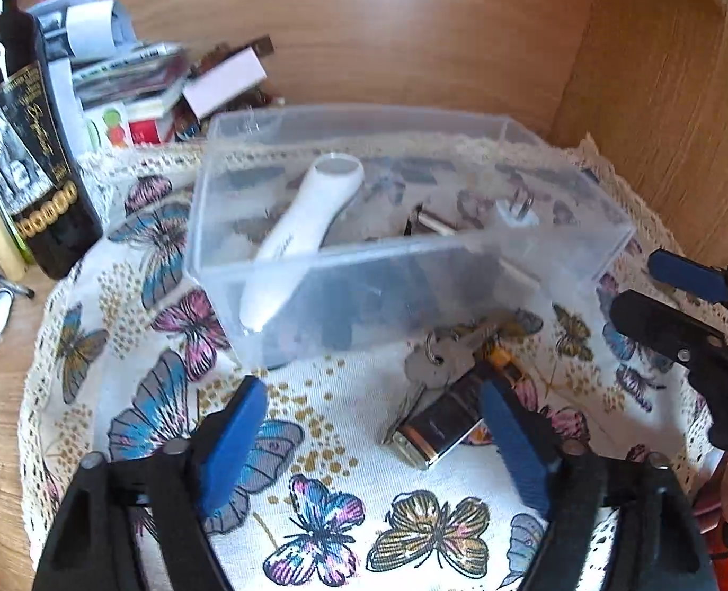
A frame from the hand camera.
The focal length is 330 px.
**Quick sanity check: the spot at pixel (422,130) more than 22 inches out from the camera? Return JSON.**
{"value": false}

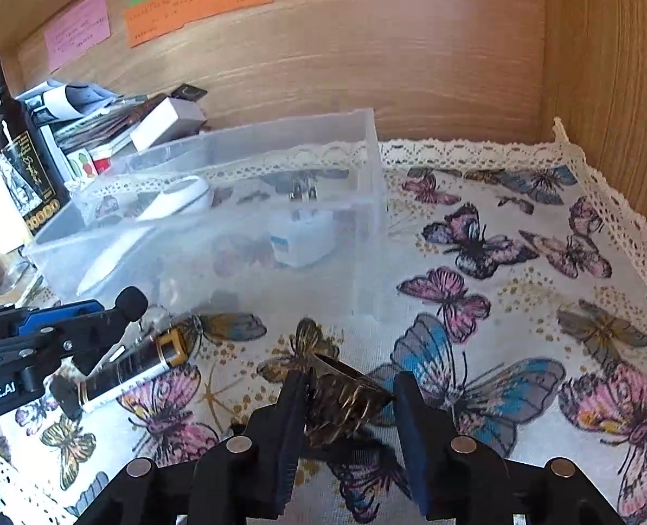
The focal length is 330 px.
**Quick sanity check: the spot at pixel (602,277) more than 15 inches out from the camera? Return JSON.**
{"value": false}

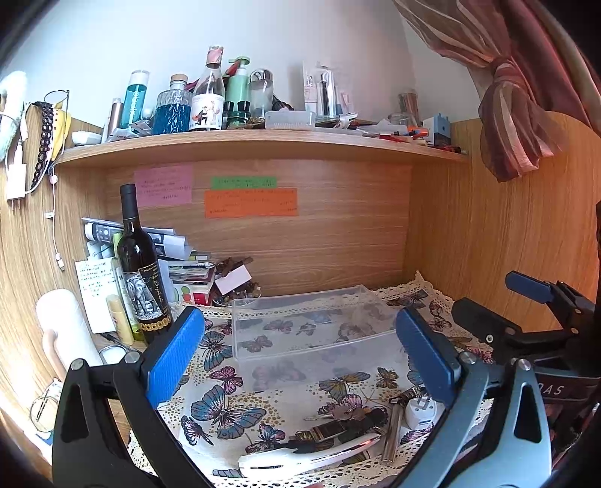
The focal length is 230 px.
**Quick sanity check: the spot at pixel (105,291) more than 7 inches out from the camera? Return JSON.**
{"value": true}

